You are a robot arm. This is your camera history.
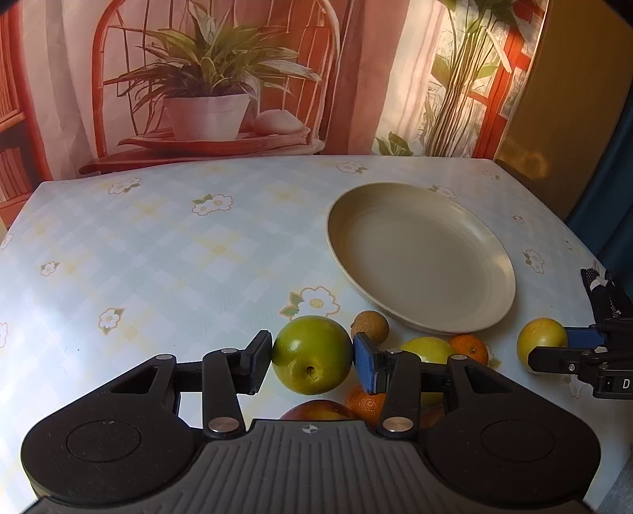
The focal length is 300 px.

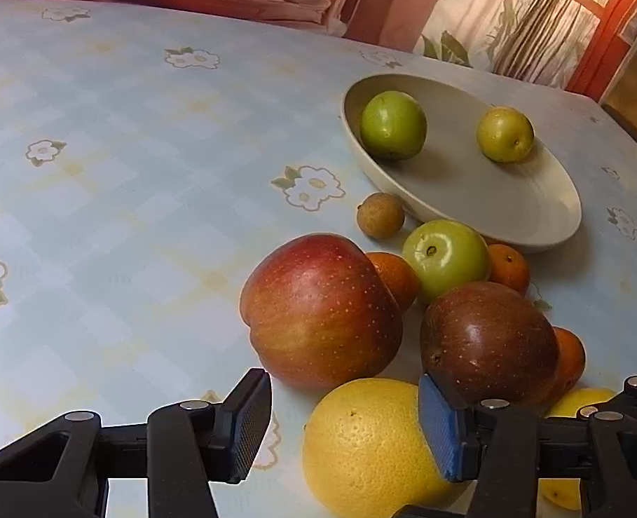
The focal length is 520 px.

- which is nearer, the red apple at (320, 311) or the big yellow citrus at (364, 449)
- The big yellow citrus
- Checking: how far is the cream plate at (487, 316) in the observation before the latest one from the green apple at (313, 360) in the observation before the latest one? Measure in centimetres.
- About 18.4 cm
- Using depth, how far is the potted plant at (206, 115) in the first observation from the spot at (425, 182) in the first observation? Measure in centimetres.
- About 36.5 cm
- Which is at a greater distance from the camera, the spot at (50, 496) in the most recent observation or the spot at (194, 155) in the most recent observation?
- The spot at (194, 155) in the most recent observation
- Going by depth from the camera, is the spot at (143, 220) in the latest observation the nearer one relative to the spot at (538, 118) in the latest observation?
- Yes
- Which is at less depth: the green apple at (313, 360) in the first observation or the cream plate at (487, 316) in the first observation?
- The green apple
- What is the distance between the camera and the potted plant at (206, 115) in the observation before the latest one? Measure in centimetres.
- About 42.0 cm
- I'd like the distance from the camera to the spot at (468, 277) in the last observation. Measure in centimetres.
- About 26.1 cm
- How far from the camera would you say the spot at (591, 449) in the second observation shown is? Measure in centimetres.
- About 8.3 cm
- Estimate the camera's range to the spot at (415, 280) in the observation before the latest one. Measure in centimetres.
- About 26.8 cm
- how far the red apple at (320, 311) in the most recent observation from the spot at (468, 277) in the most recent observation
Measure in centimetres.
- About 9.9 cm
